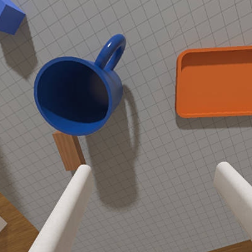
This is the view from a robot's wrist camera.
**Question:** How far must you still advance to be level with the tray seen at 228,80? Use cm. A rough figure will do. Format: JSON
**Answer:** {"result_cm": 14}

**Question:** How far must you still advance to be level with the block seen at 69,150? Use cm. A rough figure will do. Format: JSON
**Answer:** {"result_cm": 13}

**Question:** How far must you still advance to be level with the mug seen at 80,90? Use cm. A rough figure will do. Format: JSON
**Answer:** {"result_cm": 14}

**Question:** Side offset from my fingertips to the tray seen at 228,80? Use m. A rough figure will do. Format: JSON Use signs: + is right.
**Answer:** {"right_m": 0.12}

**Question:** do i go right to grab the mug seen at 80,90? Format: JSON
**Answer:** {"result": false}

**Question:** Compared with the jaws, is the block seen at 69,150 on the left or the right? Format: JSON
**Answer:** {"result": "left"}

